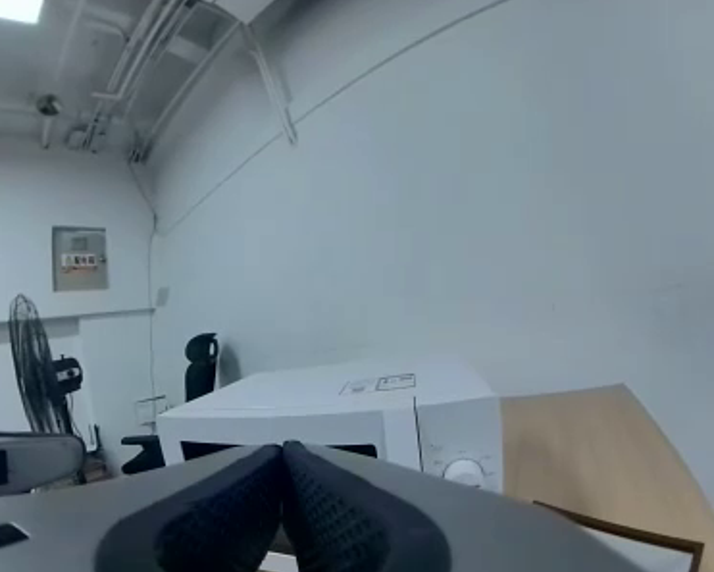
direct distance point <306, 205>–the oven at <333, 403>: 131 centimetres
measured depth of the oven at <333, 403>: 36 centimetres
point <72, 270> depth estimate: 172 centimetres
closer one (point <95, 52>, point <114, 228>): Point <95, 52>
